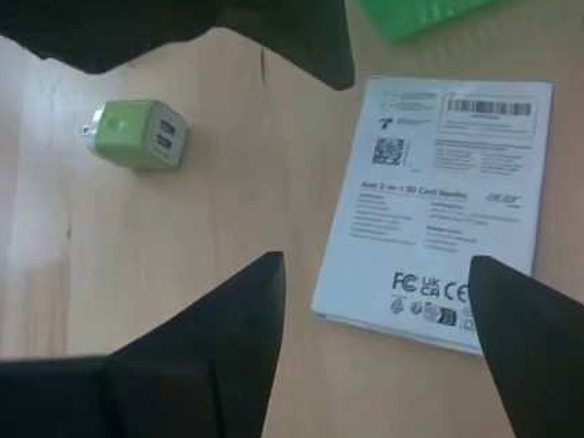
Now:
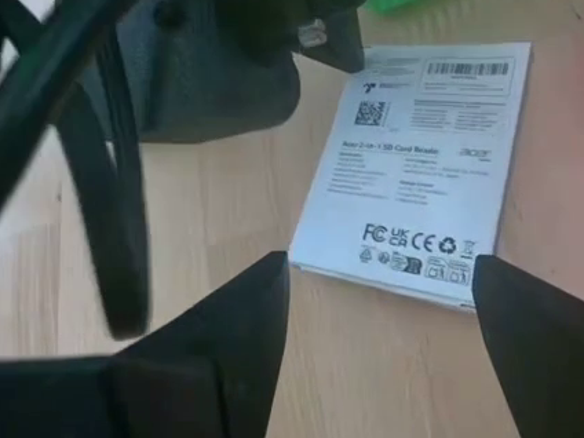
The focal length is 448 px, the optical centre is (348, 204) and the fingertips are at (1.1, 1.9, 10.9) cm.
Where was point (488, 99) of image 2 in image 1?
[512, 141]
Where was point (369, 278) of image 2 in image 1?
[401, 329]
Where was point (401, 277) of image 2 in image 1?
[435, 329]
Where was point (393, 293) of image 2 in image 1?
[426, 344]
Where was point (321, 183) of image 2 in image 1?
[342, 227]
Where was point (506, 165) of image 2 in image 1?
[535, 213]
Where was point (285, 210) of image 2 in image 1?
[307, 253]
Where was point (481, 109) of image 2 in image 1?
[506, 152]
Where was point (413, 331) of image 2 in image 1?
[450, 384]
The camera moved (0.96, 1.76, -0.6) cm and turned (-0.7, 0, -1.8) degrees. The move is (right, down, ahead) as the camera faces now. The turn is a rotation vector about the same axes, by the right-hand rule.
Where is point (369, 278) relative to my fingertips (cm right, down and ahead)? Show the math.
Match in image 1: (401, 329)
Lens distortion: small
Without the rotation = (401, 329) rotated by (0.7, 0, 1.8) degrees = (397, 325)
Disparity in y = 325 - 278 = 47 px
Pixels from centre = 325 - 204 = 121 px
Depth = (focal length · move down - pixels from centre · move ahead) / disparity = (448 · 1.76 - 121 · (-0.6)) / 47 = (788.48 - (-72.6)) / 47 = 861.08 / 47 = 18.3 cm
Right of the camera = (x - centre x) · depth / focal length = (369 - 348) · 18.3 / 448 = 0.9 cm
Down from the camera = (y - centre y) · depth / focal length = (278 - 204) · 18.3 / 448 = 3.0 cm
Offset = (right, down, depth) - fingertips = (0.9, 3.0, 18.3) - (1.1, 1.9, 10.9) = (-0.2, 1.1, 7.4) cm
Would closing now pinch that exact spot? no
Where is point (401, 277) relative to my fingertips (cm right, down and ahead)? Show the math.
Match in image 1: (435, 329)
Lens distortion: small
Without the rotation = (435, 329) rotated by (0.7, 0, 1.8) degrees = (431, 326)
Disparity in y = 326 - 277 = 49 px
Pixels from centre = 326 - 204 = 122 px
Depth = (focal length · move down - pixels from centre · move ahead) / disparity = (448 · 1.76 - 122 · (-0.6)) / 49 = (788.48 - (-73.2)) / 49 = 861.68 / 49 = 17.6 cm
Right of the camera = (x - centre x) · depth / focal length = (401 - 348) · 17.6 / 448 = 2.1 cm
Down from the camera = (y - centre y) · depth / focal length = (277 - 204) · 17.6 / 448 = 2.9 cm
Offset = (right, down, depth) - fingertips = (2.1, 2.9, 17.6) - (1.1, 1.9, 10.9) = (1.0, 1.0, 6.7) cm
Would closing now pinch that exact spot? no
